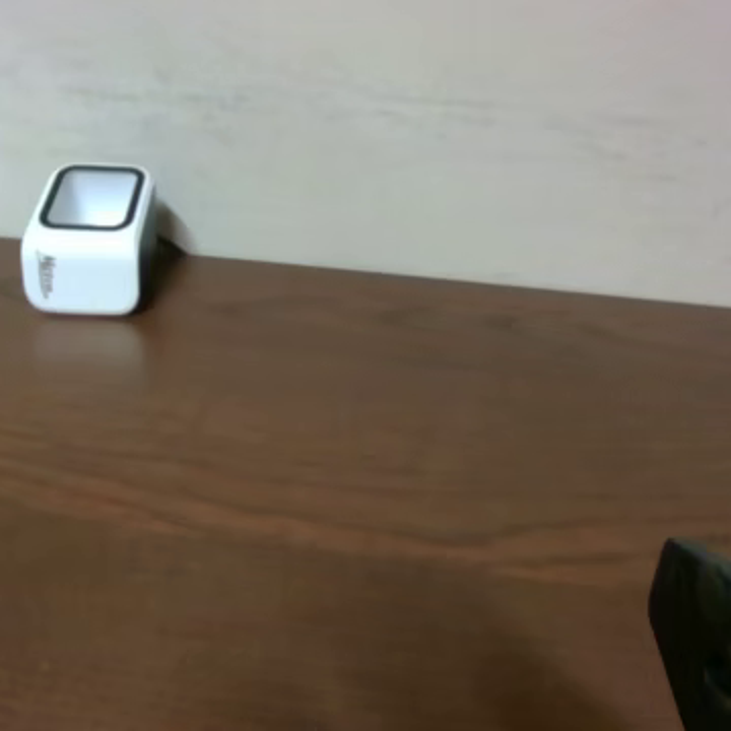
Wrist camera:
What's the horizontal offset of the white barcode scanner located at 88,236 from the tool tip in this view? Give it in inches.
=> 6.5 in left.
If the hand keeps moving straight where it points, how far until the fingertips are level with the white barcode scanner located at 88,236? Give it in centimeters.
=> 40.4 cm.
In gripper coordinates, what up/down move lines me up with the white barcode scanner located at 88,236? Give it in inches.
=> 1.8 in down.
